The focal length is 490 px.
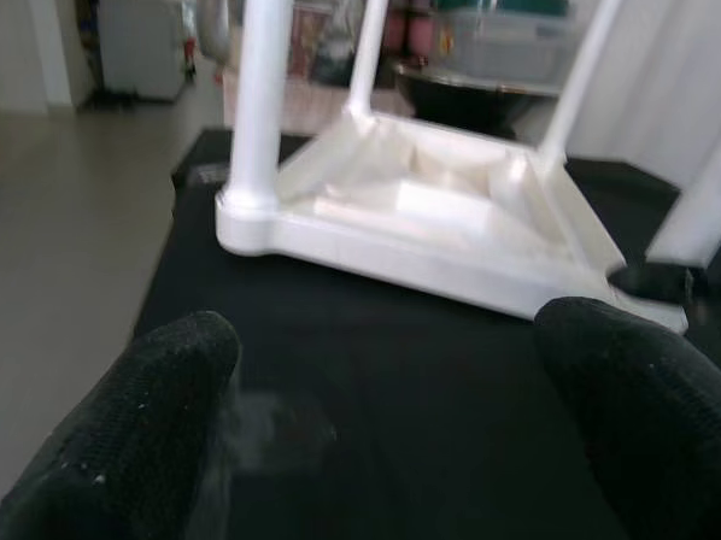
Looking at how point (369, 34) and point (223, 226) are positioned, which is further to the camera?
point (369, 34)

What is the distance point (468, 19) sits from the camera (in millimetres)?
978

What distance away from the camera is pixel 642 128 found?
2.914ft

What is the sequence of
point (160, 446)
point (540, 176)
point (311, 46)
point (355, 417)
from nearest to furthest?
point (160, 446), point (355, 417), point (540, 176), point (311, 46)

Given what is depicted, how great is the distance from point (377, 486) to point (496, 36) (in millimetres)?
912

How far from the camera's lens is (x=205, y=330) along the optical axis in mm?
89

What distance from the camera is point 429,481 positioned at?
0.814ft

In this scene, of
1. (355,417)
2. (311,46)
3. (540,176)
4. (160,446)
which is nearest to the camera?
(160,446)

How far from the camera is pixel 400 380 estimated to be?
1.020 ft

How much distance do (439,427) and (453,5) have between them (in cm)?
100.3

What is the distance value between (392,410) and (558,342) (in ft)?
0.68

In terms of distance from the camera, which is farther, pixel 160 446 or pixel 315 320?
pixel 315 320

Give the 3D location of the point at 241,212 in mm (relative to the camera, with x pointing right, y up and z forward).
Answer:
(-89, 43, 365)

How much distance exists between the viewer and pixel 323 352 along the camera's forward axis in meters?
0.32

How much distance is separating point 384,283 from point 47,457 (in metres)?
0.35

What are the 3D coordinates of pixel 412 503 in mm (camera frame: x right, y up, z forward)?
(25, -113, 236)

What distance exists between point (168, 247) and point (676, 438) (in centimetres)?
40.8

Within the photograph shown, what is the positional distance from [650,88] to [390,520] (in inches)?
36.72

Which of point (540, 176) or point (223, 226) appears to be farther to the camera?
point (540, 176)

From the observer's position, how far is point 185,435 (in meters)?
0.07

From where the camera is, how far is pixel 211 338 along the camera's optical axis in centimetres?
8.9

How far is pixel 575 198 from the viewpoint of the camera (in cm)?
52.6

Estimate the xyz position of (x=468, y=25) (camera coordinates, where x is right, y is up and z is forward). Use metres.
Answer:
(0.218, 0.495, 0.980)
